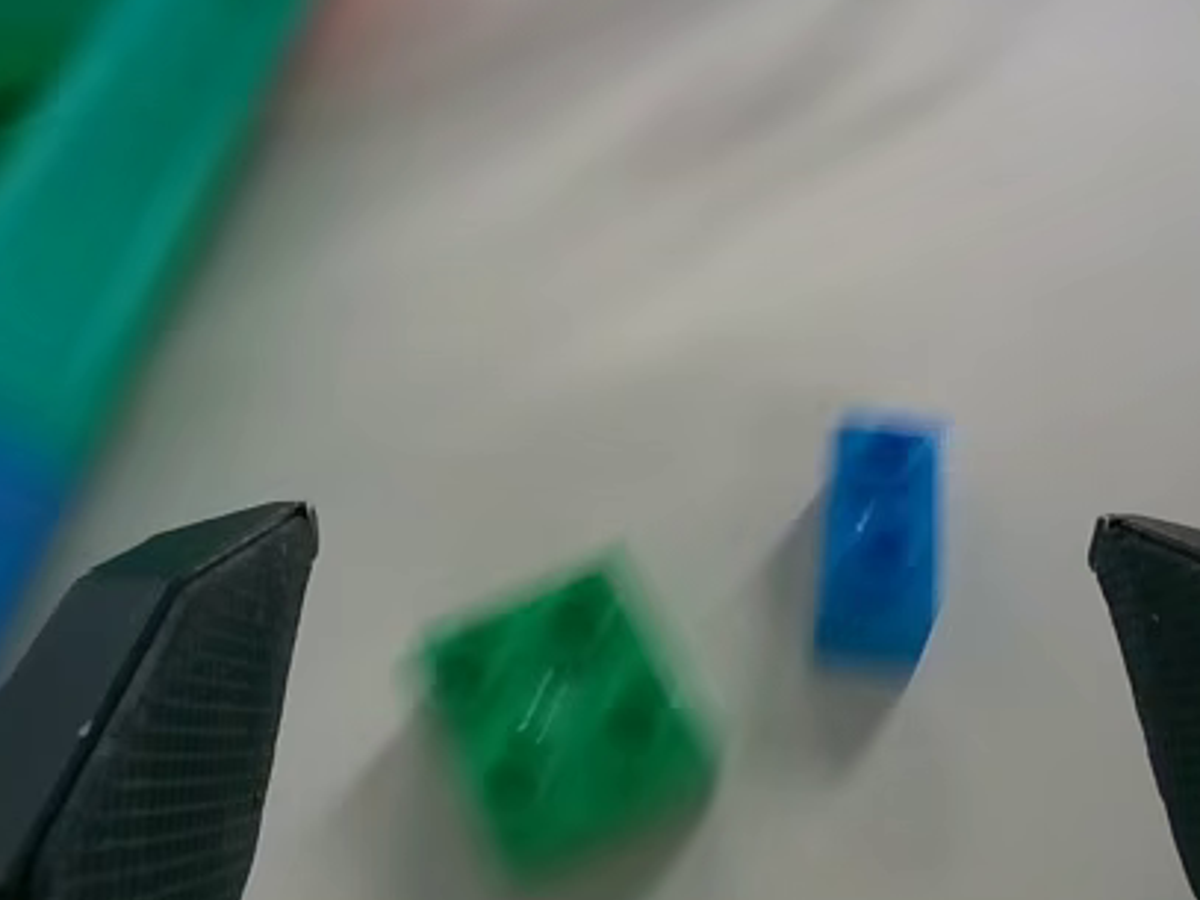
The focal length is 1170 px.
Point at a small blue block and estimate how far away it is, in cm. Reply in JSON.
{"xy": [883, 532], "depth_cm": 16.9}
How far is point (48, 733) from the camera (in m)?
0.063
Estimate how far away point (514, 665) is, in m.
0.158
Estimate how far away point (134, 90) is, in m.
0.204
